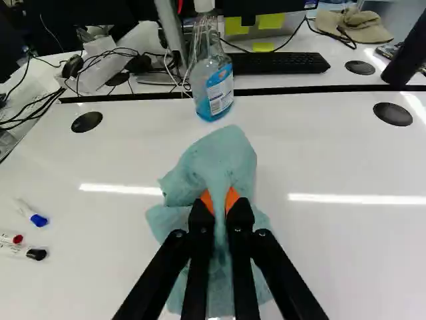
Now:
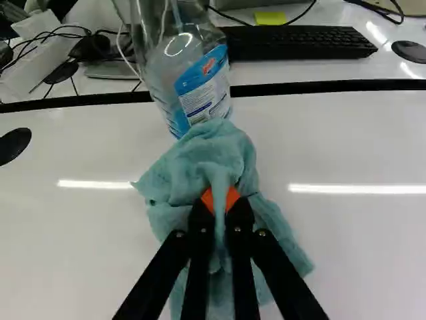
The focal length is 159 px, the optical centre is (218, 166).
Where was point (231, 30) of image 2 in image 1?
[235, 55]
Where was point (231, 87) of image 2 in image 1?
[234, 90]
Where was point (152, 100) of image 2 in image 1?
[184, 97]
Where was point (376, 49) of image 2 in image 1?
[329, 67]
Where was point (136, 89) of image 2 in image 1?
[172, 91]
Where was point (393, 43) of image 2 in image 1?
[346, 62]
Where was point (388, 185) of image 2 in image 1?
[325, 141]
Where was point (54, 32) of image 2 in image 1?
[113, 51]
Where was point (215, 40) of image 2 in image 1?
[225, 61]
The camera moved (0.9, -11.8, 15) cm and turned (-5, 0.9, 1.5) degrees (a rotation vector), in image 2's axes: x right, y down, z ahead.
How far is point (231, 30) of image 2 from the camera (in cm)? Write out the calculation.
Same point in image 1: (235, 55)
Lens distortion: small
Corrected for the turn = (235, 55) rotated by (5, -0.9, -1.5) degrees = (230, 33)
Parallax in y = 33 - 30 = 3 px, too small to triangulate
Depth ~ 35.8 cm
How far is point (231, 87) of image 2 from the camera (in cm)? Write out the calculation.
Same point in image 1: (234, 90)
Lens distortion: small
Corrected for the turn = (234, 90) rotated by (5, -0.9, -1.5) degrees = (230, 72)
Parallax in y = 72 - 87 = -15 px
Pixels from centre = 72 - 166 = -94 px
Depth = (focal length * move down - pixels from centre * move ahead) / parallax = (159 * (-11.8) - (-94) * 15) / (-15) = (-1876.2 - (-1410)) / (-15) = -466.2 / (-15) = 31.1 cm
